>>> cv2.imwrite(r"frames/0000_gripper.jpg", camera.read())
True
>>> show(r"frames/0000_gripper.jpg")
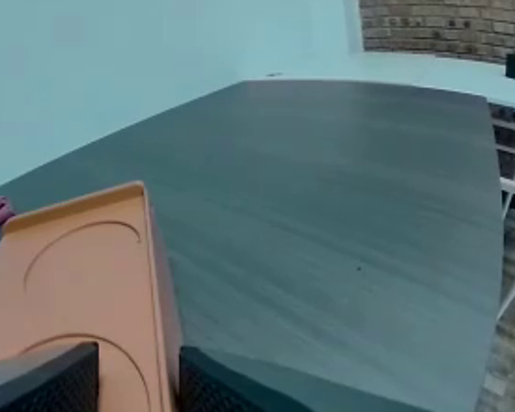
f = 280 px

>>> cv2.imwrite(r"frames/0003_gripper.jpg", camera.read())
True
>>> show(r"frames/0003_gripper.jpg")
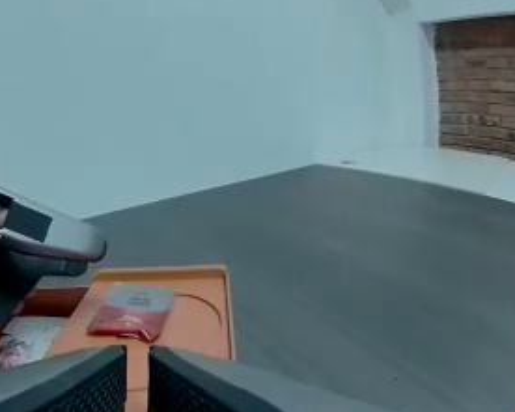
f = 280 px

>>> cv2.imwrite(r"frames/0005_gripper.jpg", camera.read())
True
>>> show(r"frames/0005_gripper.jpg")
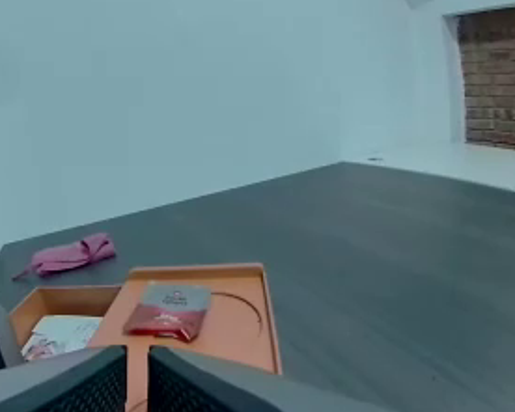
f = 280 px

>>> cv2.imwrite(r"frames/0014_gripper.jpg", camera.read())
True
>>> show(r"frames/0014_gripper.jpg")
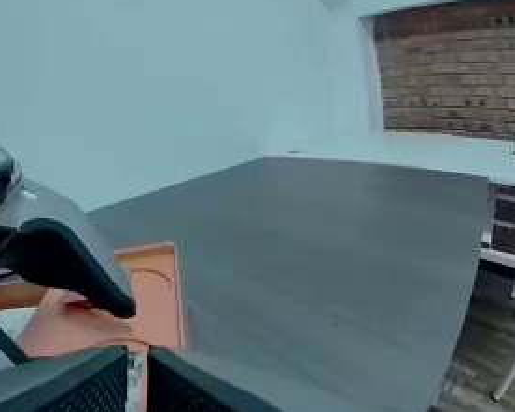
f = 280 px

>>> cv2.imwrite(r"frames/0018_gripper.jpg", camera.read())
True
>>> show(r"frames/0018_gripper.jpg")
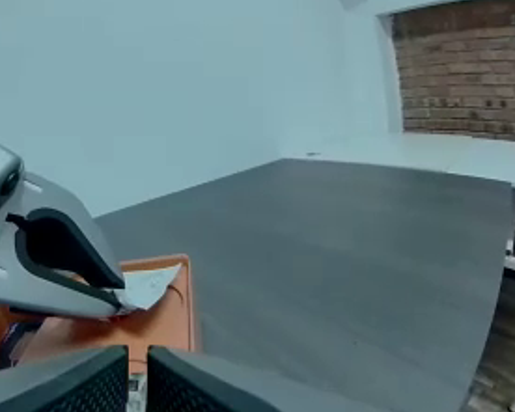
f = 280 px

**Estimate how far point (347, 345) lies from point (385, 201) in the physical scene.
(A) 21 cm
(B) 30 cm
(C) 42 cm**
C

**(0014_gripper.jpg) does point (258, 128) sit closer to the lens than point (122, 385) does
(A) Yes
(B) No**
B

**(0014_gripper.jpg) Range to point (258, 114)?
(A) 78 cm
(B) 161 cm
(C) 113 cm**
C

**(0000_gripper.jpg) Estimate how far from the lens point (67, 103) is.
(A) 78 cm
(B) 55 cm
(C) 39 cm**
B

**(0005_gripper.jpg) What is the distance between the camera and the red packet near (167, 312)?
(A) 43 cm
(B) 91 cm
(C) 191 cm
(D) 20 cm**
D

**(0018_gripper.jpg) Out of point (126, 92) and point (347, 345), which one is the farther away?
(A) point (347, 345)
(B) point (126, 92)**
B

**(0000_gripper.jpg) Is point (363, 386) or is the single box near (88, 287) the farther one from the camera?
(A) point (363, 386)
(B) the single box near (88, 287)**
A

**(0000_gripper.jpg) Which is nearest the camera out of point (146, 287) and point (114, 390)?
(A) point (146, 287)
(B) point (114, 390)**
B

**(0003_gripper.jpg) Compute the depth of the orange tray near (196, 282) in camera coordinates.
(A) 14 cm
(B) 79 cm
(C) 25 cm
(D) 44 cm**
C

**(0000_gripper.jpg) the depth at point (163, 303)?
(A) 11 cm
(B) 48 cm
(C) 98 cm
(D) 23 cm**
A

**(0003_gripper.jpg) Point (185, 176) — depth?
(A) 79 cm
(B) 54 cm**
A

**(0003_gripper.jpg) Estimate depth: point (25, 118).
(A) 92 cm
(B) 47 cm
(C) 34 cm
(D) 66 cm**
B

